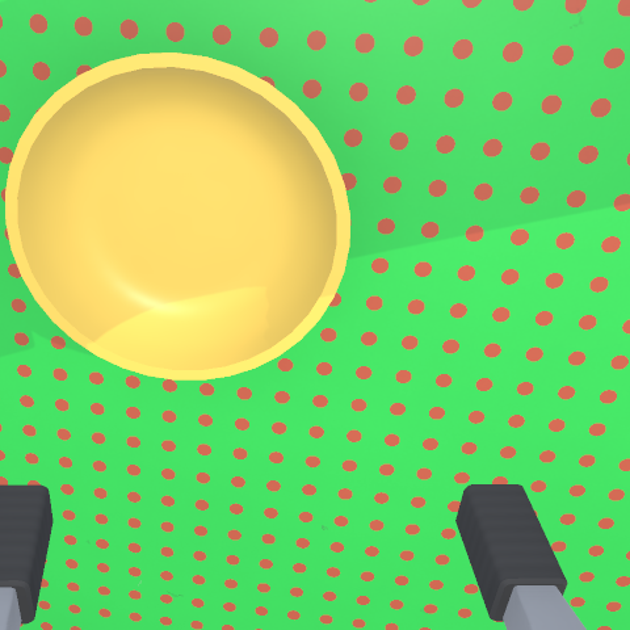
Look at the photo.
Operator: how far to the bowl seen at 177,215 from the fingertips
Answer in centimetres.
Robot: 9.4 cm
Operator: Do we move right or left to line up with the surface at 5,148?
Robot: left
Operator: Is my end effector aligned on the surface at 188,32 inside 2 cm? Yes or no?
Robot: no
